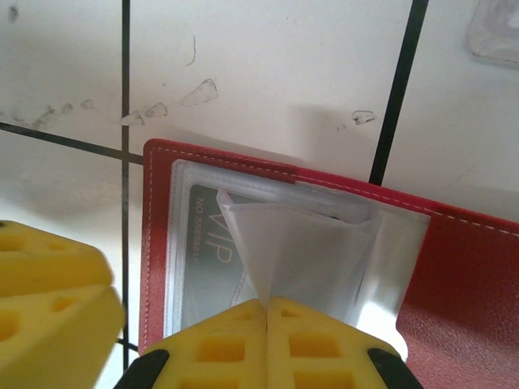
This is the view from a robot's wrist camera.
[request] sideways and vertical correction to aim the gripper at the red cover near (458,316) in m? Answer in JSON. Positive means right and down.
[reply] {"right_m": 0.057, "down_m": 0.001}
